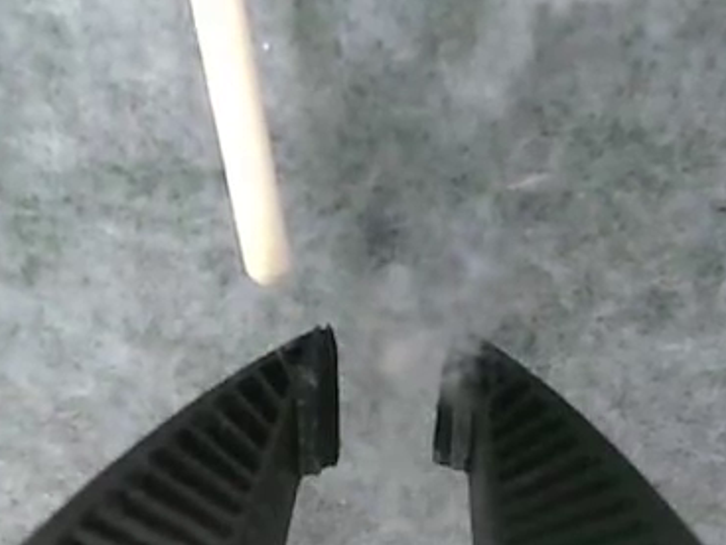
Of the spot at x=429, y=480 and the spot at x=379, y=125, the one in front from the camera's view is the spot at x=379, y=125.
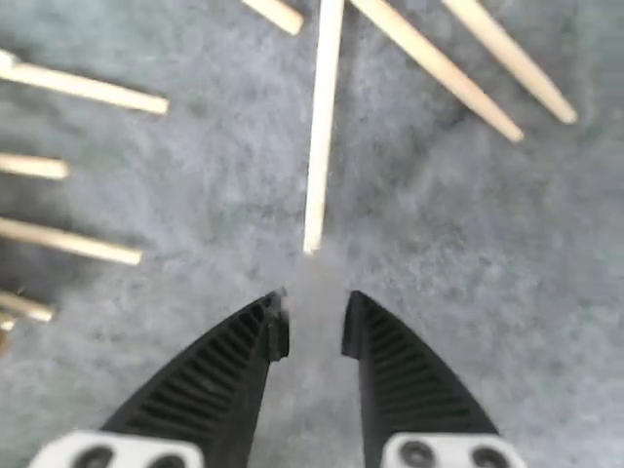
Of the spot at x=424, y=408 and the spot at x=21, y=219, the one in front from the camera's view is the spot at x=424, y=408.
